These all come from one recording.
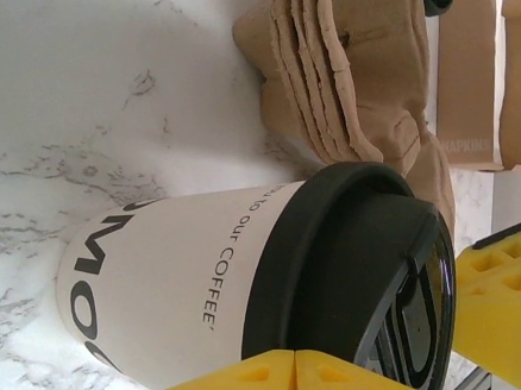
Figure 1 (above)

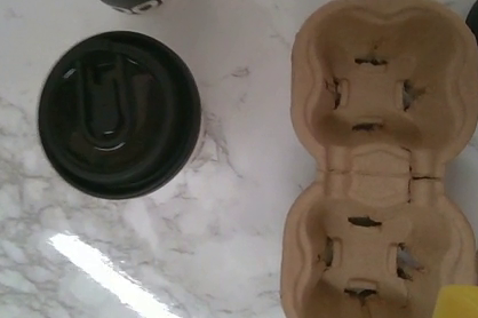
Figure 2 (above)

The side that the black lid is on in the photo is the left.
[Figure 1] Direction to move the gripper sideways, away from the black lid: left.
